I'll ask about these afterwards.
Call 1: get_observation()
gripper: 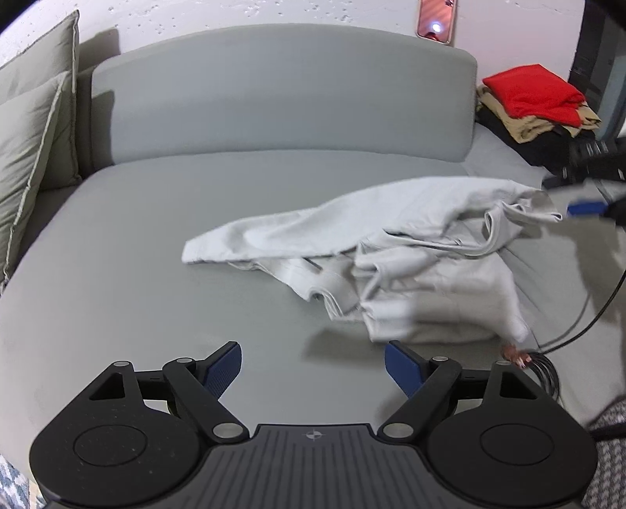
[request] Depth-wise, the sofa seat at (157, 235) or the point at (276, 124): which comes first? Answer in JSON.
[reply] {"value": "sofa seat at (157, 235)"}
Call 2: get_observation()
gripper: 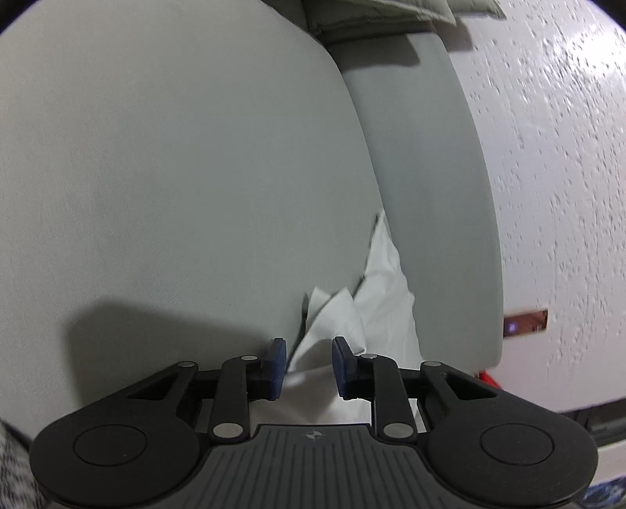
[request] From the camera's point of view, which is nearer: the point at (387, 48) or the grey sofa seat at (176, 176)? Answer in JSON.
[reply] {"value": "grey sofa seat at (176, 176)"}
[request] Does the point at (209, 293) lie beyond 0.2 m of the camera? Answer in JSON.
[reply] {"value": false}
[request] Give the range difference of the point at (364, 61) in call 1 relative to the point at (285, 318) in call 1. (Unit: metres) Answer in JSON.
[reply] {"value_m": 0.147}
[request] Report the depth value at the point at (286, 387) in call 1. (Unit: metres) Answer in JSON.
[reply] {"value_m": 0.222}
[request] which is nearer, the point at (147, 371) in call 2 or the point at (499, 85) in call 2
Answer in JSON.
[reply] {"value": "point at (147, 371) in call 2"}
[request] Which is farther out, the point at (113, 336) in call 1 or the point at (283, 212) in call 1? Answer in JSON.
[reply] {"value": "point at (283, 212) in call 1"}
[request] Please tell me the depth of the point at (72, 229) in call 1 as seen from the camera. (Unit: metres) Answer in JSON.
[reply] {"value_m": 0.348}
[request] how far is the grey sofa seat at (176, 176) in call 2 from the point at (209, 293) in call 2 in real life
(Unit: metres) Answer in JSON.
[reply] {"value_m": 0.057}
